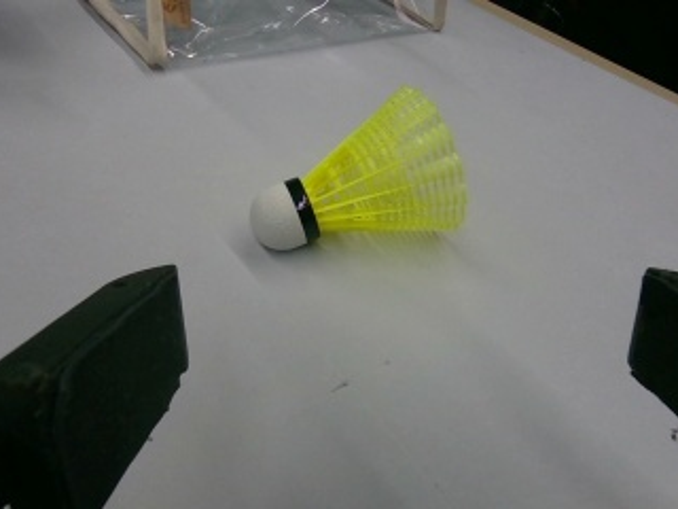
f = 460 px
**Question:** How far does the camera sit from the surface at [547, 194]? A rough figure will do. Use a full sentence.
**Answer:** The depth at the surface at [547, 194] is 25cm.

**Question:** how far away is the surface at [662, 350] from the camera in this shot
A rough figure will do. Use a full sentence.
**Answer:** Looking through the camera, the surface at [662, 350] is about 8cm away.

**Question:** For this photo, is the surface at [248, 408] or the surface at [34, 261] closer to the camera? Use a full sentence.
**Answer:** Between the surface at [34, 261] and the surface at [248, 408], the nearer to the camera turns out to be the surface at [248, 408].

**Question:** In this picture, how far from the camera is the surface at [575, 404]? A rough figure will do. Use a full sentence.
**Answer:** The camera sees the surface at [575, 404] at a depth of 16cm.

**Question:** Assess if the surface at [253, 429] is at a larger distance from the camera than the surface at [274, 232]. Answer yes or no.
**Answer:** No.

